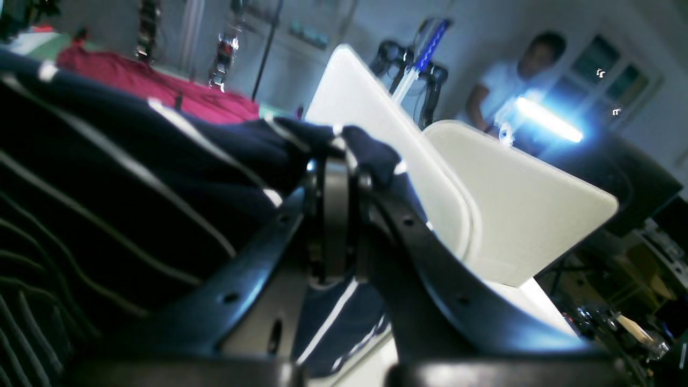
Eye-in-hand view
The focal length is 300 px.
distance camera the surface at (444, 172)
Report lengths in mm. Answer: Somewhere near 347 millimeters.
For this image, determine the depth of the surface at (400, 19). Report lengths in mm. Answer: Estimated at 2105 millimeters.
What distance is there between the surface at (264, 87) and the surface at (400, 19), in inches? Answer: They're about 43.7 inches apart.
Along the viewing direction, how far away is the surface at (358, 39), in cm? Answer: It's about 214.5 centimeters away.
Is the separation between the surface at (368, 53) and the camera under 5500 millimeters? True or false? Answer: true
